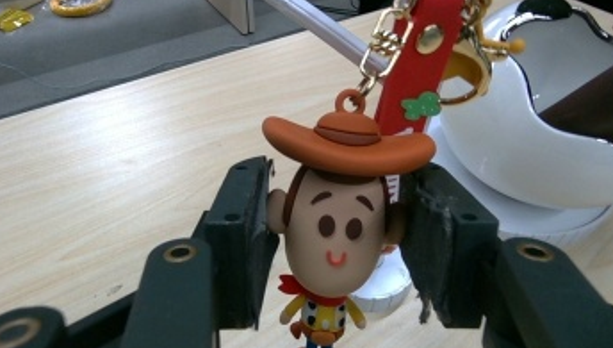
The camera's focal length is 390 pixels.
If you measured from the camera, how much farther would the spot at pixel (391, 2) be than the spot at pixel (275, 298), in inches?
49.0
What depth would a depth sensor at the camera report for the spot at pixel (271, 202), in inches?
3.6
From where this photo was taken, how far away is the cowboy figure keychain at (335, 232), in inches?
3.2
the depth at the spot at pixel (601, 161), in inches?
7.3
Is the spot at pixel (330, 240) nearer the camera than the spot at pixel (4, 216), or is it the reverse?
spot at pixel (330, 240)
